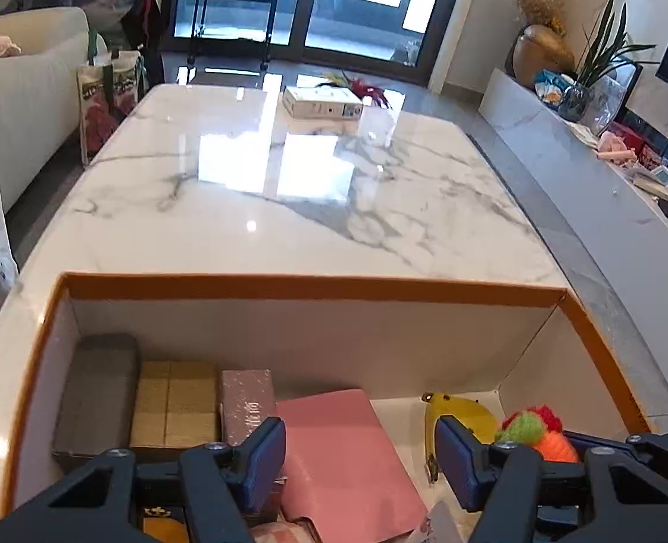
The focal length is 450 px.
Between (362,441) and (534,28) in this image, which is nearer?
(362,441)

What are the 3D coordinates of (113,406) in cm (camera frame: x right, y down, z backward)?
(-10.3, 5.9, -18.0)

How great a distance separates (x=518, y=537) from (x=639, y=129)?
6.387 feet

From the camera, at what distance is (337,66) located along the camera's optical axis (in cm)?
249.9

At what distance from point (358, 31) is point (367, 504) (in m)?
2.789

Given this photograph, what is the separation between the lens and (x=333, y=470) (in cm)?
23.2

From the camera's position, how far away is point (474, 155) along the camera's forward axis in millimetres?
712

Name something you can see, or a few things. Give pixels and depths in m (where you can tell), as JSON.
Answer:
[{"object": "orange-rimmed cardboard box", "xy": [314, 287], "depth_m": 0.220}, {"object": "grey case", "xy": [96, 393], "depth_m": 0.183}, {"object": "maroon box", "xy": [245, 402], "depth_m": 0.186}, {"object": "pink pouch", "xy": [349, 459], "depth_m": 0.240}, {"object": "tan box", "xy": [177, 405], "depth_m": 0.204}, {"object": "yellow tape measure", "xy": [462, 413]}]

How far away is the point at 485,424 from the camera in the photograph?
0.279 metres

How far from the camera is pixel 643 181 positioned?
47.63 inches

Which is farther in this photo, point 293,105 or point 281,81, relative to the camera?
point 281,81

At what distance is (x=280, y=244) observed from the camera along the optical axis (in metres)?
0.424

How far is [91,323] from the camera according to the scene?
205mm

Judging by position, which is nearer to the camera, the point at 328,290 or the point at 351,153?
the point at 328,290

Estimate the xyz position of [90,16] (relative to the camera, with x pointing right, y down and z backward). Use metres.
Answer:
(-0.906, -0.966, -1.265)

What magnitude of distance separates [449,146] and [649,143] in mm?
1272

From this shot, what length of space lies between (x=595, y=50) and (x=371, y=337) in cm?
190.3

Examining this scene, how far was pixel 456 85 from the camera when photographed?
2482mm
